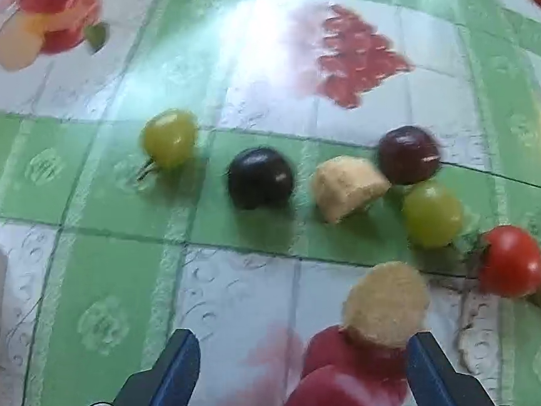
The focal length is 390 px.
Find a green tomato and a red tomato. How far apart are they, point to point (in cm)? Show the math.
Green tomato: pixel (432, 211), depth ≈ 14.9 cm
Red tomato: pixel (512, 270), depth ≈ 14.3 cm
Gap across the image ≈ 4.2 cm
Depth gap = 14.9 - 14.3 = 0.6 cm
Total distance = √(gap across the image² + depth gap²) = √(4.2² + 0.6²) = 4.2 cm
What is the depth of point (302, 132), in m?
0.179
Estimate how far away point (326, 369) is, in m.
0.143
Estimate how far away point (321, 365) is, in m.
0.144
